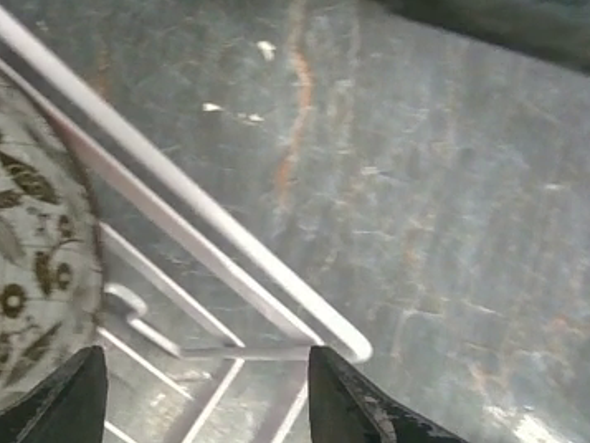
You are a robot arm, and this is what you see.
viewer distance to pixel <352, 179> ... 356 mm
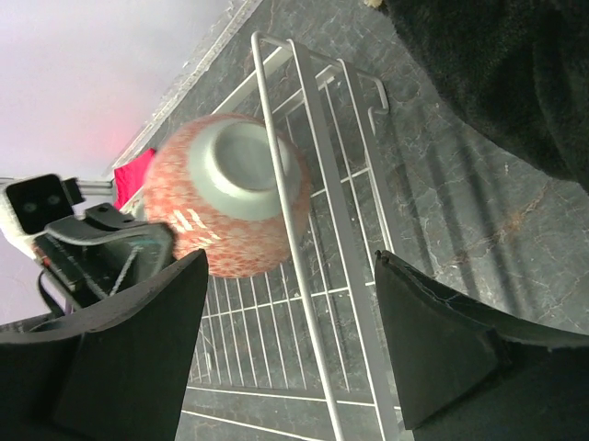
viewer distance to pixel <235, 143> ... 211 mm
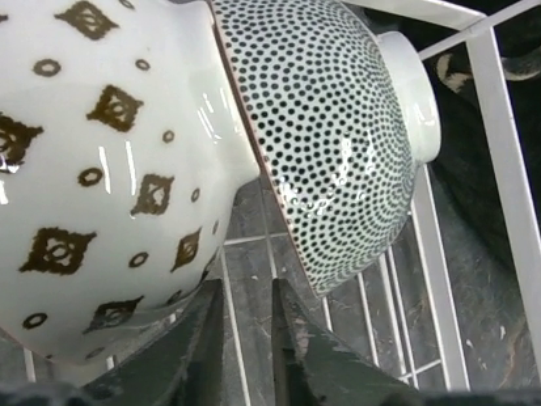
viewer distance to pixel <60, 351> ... 107 mm
